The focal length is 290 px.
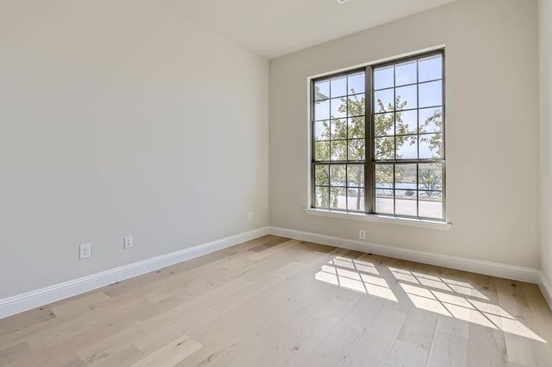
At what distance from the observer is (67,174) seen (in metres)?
2.22

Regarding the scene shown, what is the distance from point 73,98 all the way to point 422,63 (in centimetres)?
353

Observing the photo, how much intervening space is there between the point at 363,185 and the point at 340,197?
368 millimetres

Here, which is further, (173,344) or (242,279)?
(242,279)

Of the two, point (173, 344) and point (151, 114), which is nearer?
point (173, 344)

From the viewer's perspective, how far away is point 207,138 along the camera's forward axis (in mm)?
3404

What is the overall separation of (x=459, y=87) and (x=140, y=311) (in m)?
3.53

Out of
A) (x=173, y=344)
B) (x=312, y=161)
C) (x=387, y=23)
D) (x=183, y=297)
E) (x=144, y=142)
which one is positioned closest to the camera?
(x=173, y=344)

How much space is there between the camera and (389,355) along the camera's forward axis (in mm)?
1681

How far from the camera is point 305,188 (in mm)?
4102

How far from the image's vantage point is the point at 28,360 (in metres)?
1.53

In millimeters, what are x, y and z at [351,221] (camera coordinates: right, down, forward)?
(943, 467, 3707)

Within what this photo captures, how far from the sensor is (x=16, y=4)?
6.24ft

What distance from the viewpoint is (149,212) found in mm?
2827

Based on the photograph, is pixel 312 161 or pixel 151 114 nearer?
pixel 151 114

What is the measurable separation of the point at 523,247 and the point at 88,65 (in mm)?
4194

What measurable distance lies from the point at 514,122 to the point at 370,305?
2.14 metres

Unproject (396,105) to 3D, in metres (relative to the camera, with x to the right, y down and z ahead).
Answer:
(1.40, -0.92, 3.41)

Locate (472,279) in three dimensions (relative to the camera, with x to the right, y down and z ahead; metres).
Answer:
(1.80, 0.88, 2.80)

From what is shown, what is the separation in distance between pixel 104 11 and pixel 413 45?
3144 millimetres

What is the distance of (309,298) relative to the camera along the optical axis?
2.36 m

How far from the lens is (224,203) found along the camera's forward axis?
3.69 m

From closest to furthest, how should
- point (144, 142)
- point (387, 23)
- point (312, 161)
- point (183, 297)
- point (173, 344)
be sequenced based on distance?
point (173, 344)
point (183, 297)
point (144, 142)
point (387, 23)
point (312, 161)
